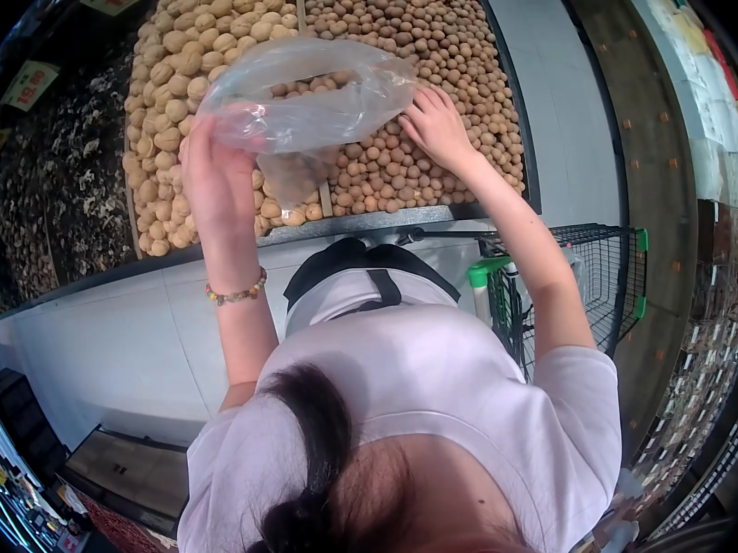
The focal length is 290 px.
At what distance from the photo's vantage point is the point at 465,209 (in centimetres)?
49.7

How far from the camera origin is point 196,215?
0.607 feet

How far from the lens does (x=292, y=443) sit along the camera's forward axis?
163 millimetres

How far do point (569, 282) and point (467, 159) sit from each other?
213mm

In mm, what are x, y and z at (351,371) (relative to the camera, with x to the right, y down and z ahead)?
(-13, 72, 207)

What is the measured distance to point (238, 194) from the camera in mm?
215

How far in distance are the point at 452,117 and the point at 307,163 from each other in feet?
0.721

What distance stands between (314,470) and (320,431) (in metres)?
0.025

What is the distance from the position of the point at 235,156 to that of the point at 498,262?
0.422 m

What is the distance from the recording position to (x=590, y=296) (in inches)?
36.83

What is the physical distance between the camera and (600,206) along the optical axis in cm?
125.1

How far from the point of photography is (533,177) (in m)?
0.453

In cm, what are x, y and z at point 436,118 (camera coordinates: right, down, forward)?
(9.5, -22.2, 34.6)

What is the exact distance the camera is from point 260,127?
0.179 metres

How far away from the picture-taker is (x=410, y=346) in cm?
21.6

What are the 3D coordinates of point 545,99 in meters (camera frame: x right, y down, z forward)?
(1.073, -1.082, 1.222)
